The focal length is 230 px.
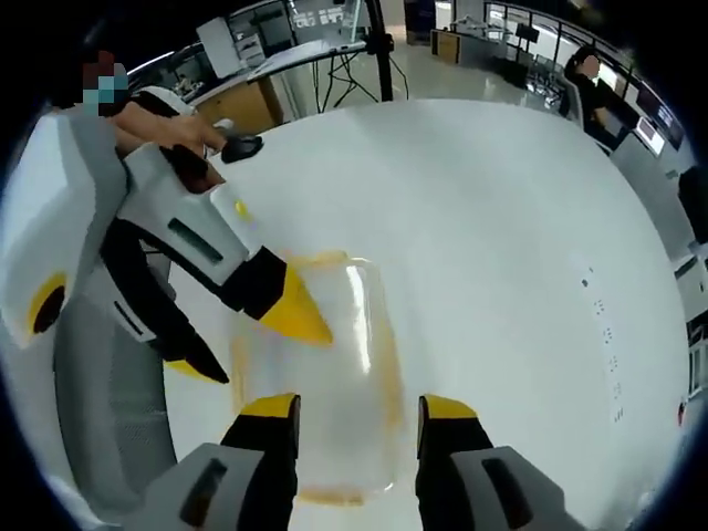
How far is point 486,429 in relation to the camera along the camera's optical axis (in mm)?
160

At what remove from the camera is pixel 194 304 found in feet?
0.839

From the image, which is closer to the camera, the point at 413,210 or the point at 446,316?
the point at 446,316

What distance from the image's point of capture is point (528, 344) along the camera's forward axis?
18.4cm

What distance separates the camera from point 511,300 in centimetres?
20.5

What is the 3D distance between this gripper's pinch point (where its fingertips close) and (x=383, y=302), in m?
0.105

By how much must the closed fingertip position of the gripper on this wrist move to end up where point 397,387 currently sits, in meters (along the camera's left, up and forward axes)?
(-0.026, -0.038, 0.063)

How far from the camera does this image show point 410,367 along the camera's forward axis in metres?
0.197

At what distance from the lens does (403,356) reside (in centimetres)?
20.2

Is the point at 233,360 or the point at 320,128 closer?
the point at 233,360

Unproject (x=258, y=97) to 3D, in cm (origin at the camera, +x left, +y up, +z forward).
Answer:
(69.3, 132.0, 115.7)

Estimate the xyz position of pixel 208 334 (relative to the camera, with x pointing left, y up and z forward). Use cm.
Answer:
(17.7, -6.2, 23.6)

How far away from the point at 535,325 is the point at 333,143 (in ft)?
1.299

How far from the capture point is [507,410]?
0.163m

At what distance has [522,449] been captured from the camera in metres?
0.141

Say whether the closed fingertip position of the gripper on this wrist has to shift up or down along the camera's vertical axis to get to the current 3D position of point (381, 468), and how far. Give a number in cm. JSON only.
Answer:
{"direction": "down", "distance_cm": 11.2}

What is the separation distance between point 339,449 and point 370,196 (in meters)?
0.286

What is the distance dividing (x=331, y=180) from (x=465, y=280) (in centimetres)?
21.9

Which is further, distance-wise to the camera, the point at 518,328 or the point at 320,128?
the point at 320,128

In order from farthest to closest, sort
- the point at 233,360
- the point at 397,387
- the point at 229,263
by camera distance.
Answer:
the point at 233,360, the point at 397,387, the point at 229,263

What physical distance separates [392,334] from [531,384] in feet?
0.516

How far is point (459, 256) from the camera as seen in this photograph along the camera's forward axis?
23.3cm

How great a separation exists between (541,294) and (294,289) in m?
0.256

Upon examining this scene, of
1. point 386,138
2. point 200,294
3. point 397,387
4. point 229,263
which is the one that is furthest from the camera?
point 386,138

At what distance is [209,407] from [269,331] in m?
0.123

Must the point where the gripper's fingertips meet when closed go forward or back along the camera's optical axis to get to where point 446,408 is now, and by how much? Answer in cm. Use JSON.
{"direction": "back", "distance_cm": 4.0}

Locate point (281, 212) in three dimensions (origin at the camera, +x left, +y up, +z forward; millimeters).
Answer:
(100, 95, 292)
